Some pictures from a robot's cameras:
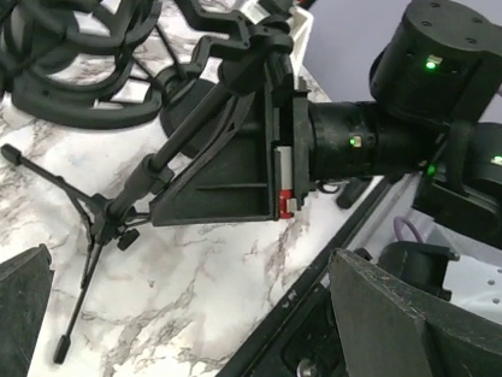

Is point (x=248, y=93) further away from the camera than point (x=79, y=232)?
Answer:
Nope
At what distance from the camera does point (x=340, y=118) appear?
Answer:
32.9 centimeters
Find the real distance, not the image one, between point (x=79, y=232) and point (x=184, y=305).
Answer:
12.5 centimeters
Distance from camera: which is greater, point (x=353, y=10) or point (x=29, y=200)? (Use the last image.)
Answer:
Point (x=353, y=10)
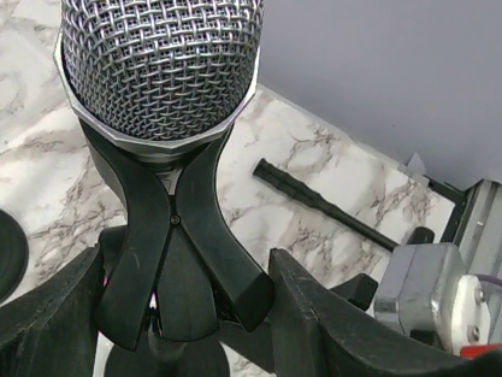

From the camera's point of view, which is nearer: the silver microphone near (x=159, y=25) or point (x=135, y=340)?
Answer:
The silver microphone near (x=159, y=25)
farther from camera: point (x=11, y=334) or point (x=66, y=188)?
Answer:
Point (x=66, y=188)
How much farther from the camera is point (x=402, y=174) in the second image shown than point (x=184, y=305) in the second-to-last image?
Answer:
10.8 centimeters
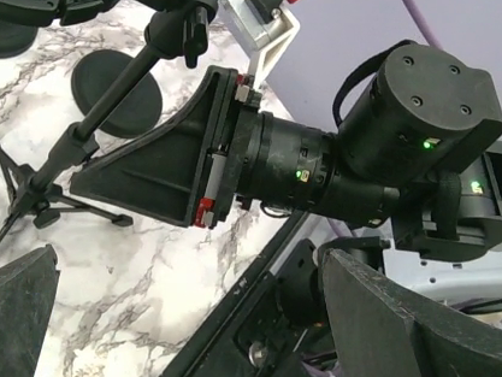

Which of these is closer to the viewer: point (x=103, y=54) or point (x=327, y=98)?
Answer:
Point (x=103, y=54)
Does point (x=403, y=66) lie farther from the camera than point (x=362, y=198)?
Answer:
Nope
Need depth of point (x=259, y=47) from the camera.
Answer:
28.3 centimeters
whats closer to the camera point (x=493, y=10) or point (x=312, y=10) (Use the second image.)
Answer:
Point (x=493, y=10)
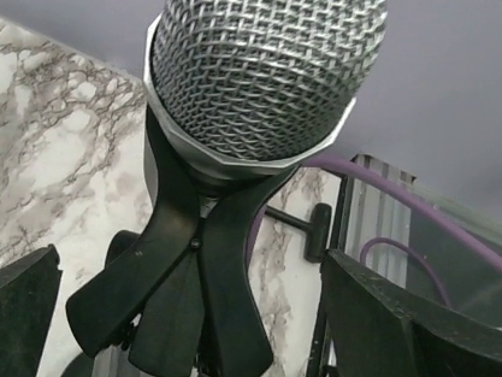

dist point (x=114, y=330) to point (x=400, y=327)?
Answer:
7.7 centimeters
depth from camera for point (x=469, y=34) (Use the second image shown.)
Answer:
44.9 centimeters
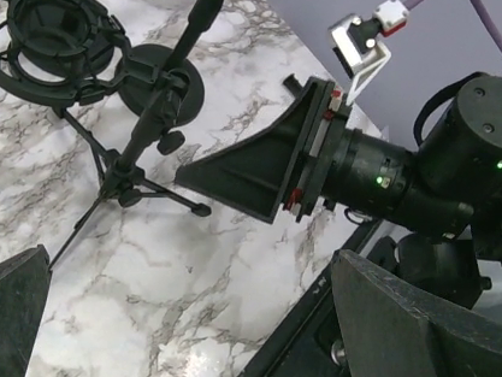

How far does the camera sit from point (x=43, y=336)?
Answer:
37.7 centimeters
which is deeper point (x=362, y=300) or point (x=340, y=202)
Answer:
Point (x=340, y=202)
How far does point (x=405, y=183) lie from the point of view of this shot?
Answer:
34.1 centimeters
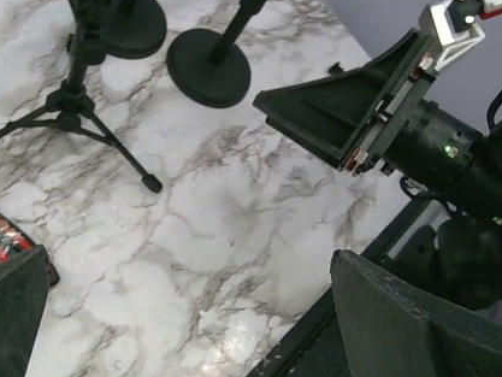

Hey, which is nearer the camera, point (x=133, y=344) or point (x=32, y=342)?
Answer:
Point (x=32, y=342)
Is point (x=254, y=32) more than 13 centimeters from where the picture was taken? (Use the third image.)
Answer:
Yep
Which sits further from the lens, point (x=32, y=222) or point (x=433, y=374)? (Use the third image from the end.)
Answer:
Point (x=32, y=222)
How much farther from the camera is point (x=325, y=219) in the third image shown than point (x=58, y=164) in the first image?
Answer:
26.5 centimeters
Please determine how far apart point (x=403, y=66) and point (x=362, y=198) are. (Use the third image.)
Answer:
8.7 centimeters
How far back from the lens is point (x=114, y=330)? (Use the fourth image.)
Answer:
12.8 centimeters
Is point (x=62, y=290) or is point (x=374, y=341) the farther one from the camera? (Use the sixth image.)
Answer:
Point (x=62, y=290)
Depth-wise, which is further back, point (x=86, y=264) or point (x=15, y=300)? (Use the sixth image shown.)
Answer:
Point (x=86, y=264)
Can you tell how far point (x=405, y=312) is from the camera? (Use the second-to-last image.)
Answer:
9.7 centimeters
